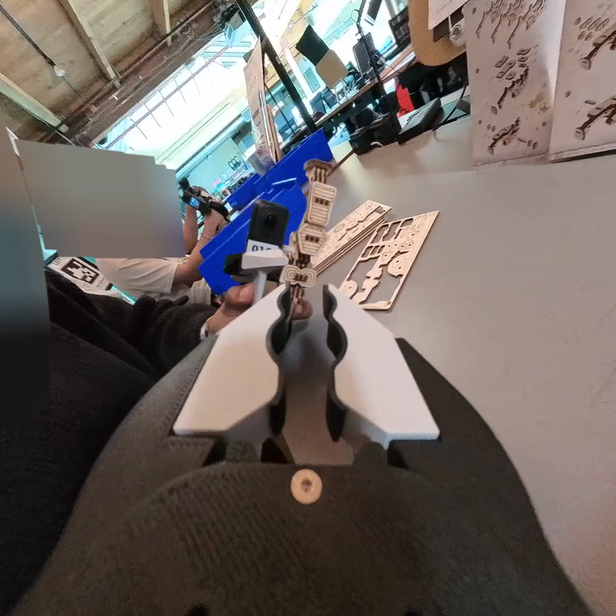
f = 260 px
more distant: point column 293, row 405 or point column 349, row 288 ... Point column 349, row 288.
lens-to-point column 520, row 189 distance ... 11 inches.
estimated depth of point column 526, row 238 ... 9 inches.
distance from point column 156, row 14 to point column 349, row 288 ... 257 inches.
point column 531, row 43 distance to camera ... 10 inches.
point column 156, row 14 z distance from camera ... 163 inches.
point column 19, row 86 depth estimate ... 139 inches.
d(point column 520, row 189, point column 526, row 238) ... 3 inches.
